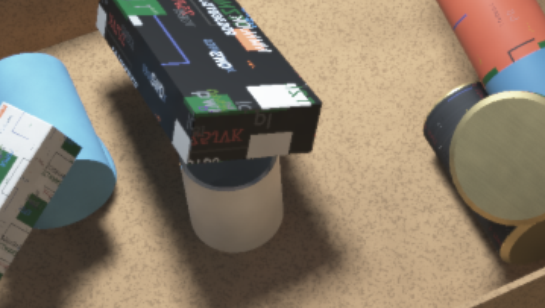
Prompt: Give the 3D distance separating the box seen at column 207, row 69 and the can seen at column 516, row 158. Give it in cm.
Response: 20.8 centimeters

Prompt: Please tell me the depth of the surface at column 322, row 120 as seen from the camera. Give it in cm.
Response: 95.6 centimeters

Prompt: From the camera's viewpoint, is the can seen at column 516, row 158 closer in than the surface at column 31, row 238? (yes/no)
Response: yes

Prompt: Determine the distance from the surface at column 471, row 188 to the surface at column 75, row 100. Give it in cm.
Response: 27.8 centimeters

Prompt: How far does the camera sit from the box seen at column 207, row 69 (cm)?
Response: 82.8 centimeters

